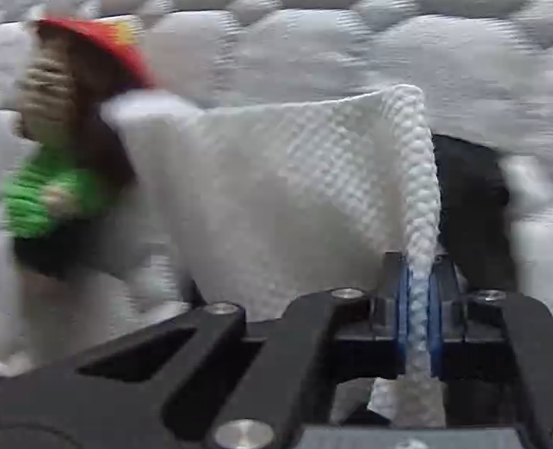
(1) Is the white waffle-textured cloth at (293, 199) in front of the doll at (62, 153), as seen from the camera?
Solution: yes
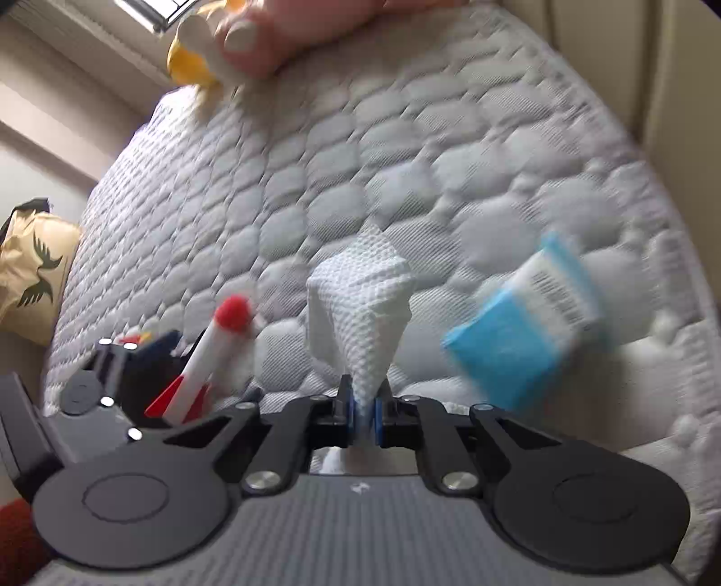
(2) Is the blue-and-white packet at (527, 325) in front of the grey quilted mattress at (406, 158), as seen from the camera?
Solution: yes
